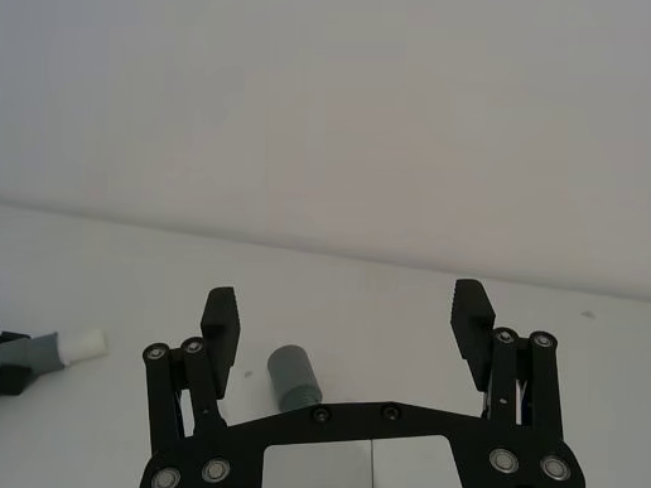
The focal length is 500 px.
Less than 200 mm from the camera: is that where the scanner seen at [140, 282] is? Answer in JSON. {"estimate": null}
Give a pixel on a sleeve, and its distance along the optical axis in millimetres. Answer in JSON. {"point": [290, 378], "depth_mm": 280}
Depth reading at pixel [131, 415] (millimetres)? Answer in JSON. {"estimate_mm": 305}
